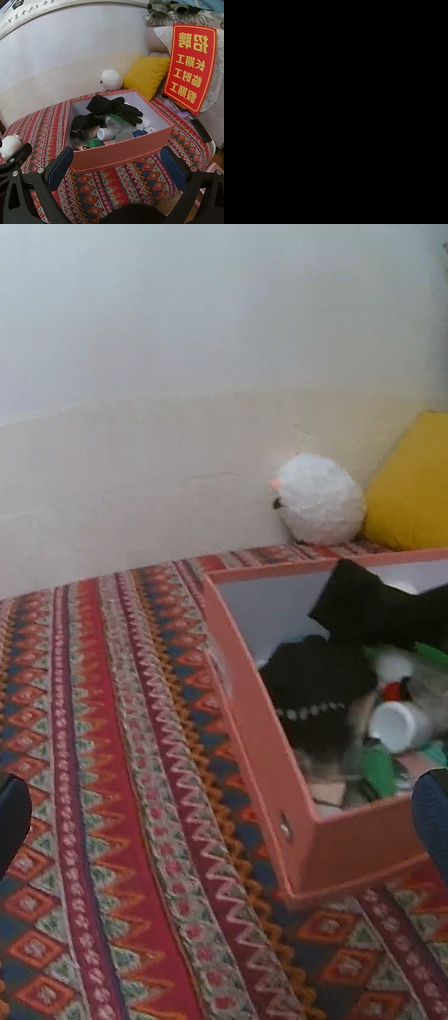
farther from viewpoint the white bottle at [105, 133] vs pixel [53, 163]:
white bottle at [105, 133]
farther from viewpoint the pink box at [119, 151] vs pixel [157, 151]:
pixel [157, 151]
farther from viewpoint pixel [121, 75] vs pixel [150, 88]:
pixel [121, 75]
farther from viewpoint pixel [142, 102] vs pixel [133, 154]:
pixel [142, 102]
